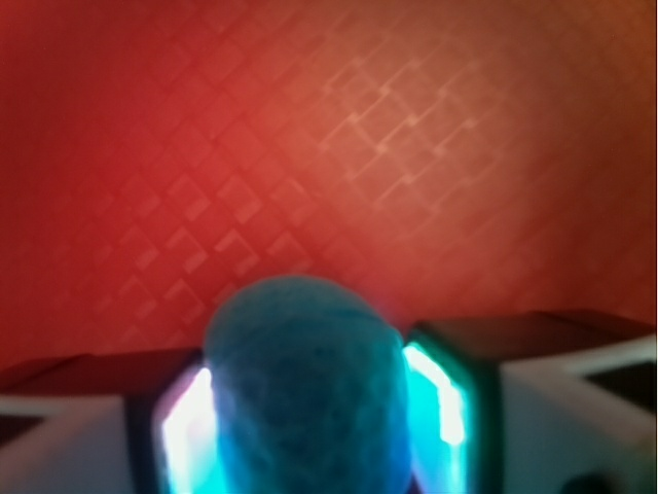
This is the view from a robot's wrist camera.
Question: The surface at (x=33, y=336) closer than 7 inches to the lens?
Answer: yes

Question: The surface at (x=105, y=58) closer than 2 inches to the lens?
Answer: no

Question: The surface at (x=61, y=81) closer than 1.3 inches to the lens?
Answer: no

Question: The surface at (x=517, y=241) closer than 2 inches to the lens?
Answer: no

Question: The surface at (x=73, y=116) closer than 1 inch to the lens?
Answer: no

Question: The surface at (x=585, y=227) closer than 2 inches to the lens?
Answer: no

